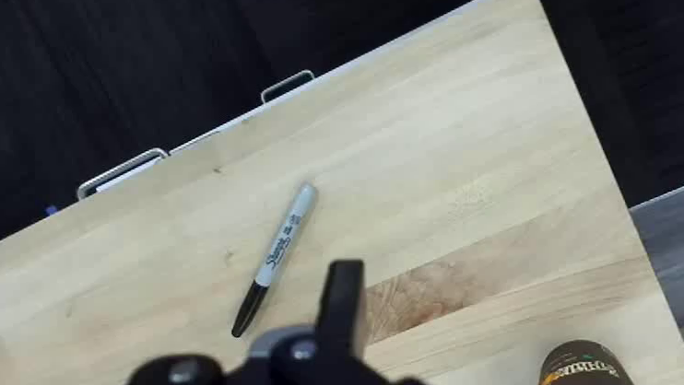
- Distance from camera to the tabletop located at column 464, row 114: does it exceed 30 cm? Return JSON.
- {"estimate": true}
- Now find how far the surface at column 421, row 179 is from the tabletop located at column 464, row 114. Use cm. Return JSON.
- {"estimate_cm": 5.5}
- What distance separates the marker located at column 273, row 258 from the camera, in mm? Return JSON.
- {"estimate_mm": 512}
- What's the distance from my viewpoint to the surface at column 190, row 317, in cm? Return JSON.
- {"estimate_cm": 55.1}
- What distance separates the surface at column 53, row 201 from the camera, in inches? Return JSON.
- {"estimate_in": 62.2}
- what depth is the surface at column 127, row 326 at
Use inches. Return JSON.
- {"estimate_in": 22.3}
